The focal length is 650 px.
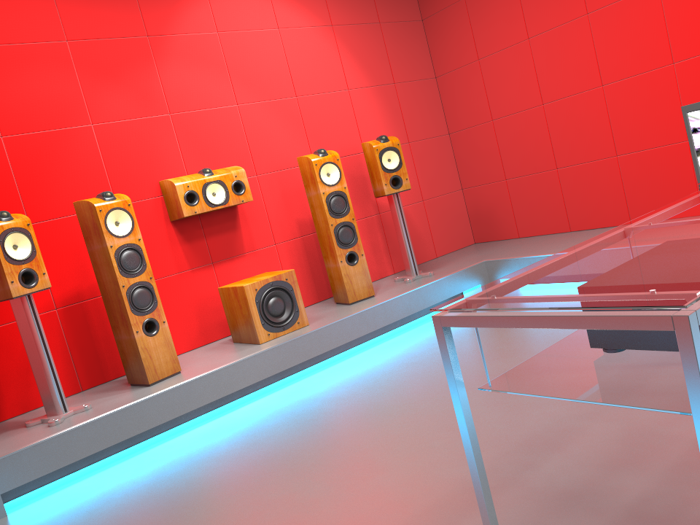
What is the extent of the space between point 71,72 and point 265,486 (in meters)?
2.77

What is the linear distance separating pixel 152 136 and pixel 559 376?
338cm

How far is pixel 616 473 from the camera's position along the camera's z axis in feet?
6.10

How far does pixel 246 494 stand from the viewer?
7.81ft

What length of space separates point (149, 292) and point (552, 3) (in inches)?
135

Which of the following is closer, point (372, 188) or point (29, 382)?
point (29, 382)

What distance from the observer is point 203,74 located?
4.35m

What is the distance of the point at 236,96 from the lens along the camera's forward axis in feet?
14.7

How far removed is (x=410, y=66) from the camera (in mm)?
5486

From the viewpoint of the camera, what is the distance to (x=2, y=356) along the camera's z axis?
3.53 m

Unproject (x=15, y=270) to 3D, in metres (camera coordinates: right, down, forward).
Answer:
(-1.59, 0.04, 3.09)

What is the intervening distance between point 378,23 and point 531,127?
4.95 ft

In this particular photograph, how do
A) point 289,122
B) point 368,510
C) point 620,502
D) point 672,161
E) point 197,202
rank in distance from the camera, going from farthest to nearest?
point 289,122 > point 672,161 > point 197,202 > point 368,510 > point 620,502

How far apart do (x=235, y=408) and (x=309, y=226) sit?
1.68 meters

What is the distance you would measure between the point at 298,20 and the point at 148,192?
1.80 m

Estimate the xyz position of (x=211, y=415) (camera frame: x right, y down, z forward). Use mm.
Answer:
(-754, 829, 3511)

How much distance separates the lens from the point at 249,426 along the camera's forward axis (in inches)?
124

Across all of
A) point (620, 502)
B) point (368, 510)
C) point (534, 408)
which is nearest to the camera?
point (620, 502)

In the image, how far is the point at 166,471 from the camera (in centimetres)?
283

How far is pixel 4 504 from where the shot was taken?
2.95 meters

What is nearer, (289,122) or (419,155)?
(289,122)

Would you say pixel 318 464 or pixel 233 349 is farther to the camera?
pixel 233 349

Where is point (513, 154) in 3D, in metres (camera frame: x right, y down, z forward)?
(1.33, -0.87, 5.24)
